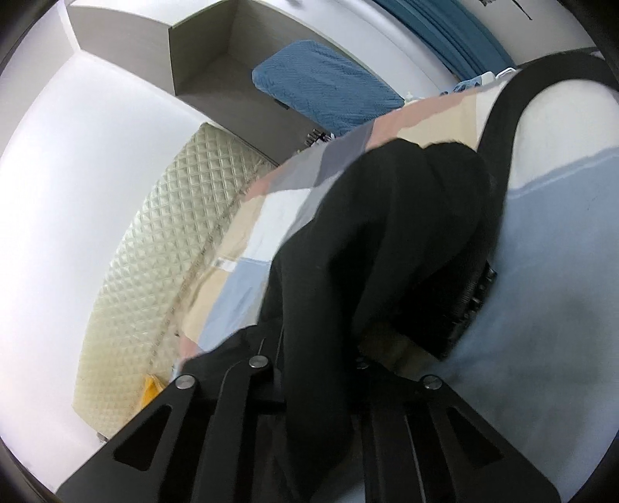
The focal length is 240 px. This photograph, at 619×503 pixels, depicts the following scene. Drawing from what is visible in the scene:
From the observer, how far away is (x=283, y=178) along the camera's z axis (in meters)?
0.643

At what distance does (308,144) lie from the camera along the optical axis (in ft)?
3.498

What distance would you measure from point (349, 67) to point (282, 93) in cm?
31.7

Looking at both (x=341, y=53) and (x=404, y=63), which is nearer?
(x=341, y=53)

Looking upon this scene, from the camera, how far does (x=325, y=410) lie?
6.0cm

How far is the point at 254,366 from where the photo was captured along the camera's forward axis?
0.074m

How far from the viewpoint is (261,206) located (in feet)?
2.103

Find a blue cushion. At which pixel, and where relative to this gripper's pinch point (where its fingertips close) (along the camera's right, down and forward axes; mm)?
(325, 85), offset (55, -563, 478)

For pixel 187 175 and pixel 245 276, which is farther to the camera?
pixel 187 175

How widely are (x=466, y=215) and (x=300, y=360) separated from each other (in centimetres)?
9.3

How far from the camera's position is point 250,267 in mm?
563

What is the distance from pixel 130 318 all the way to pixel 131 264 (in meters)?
0.233

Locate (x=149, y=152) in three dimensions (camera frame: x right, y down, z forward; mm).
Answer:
(-745, -483, 867)

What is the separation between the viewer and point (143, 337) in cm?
79.8

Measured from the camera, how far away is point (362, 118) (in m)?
0.639

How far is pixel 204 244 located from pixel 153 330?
43.6 centimetres

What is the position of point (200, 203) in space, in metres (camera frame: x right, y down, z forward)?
(-0.430, -0.206, 0.875)

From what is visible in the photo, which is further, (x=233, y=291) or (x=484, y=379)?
(x=233, y=291)
